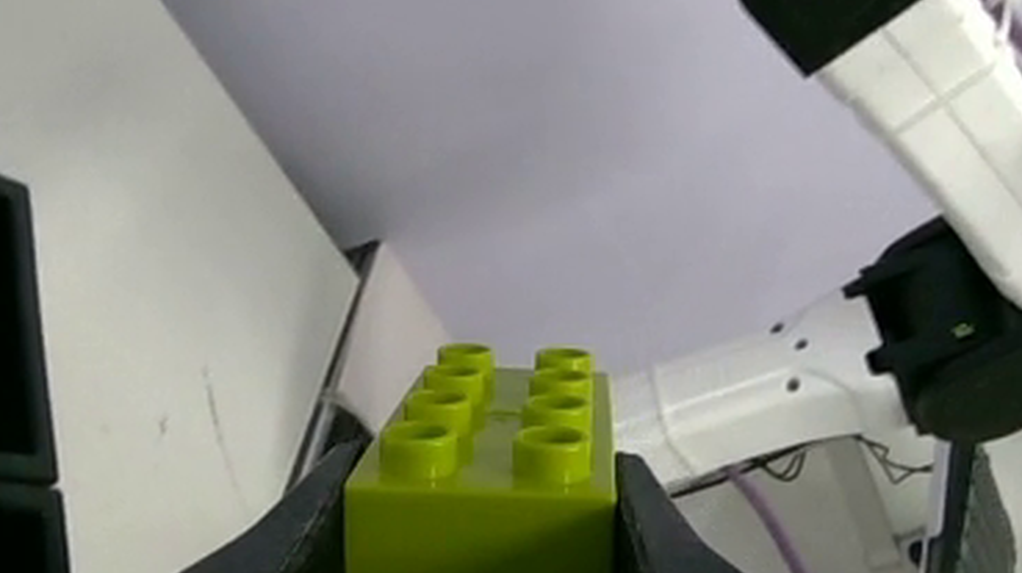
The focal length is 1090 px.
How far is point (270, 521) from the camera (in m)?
0.115
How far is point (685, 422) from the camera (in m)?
0.546
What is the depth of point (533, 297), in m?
0.880
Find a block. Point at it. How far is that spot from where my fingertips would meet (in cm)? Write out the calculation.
Where the fingertips would meet: pixel (487, 468), depth ≈ 14.9 cm
Block: pixel (483, 496), depth ≈ 12.1 cm
Ahead = object depth - fingertip depth = 12.1 - 14.9 = -2.8 cm
Right of the fingertips ≈ 0.1 cm
Down from the fingertips ≈ 0.0 cm
Distance = √(ahead² + right² + down²) = √((-2.8)² + 0.1² + 0.0²) = 2.8 cm
